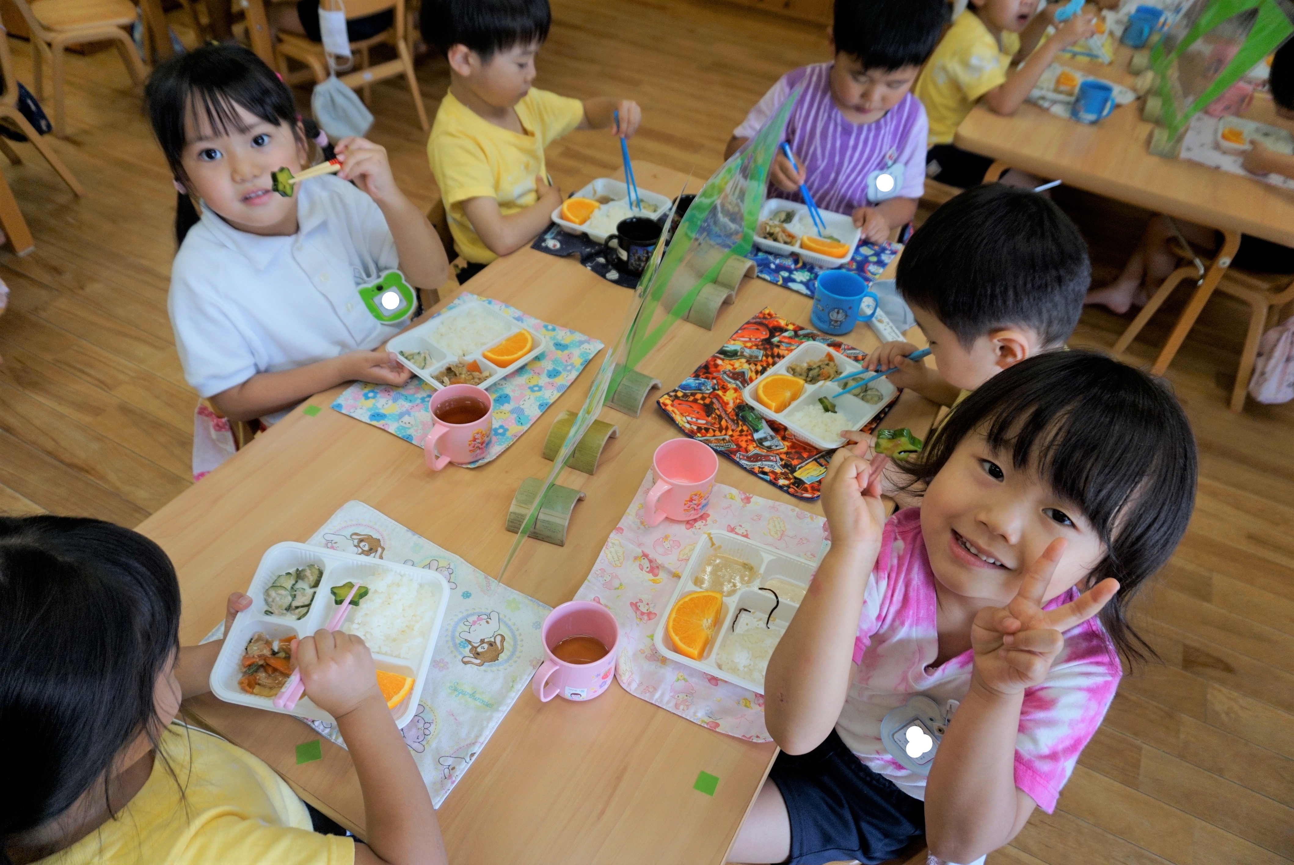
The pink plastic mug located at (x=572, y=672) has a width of 90 mm.
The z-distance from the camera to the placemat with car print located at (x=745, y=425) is 1063 mm.
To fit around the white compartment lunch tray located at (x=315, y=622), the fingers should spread 214 mm.
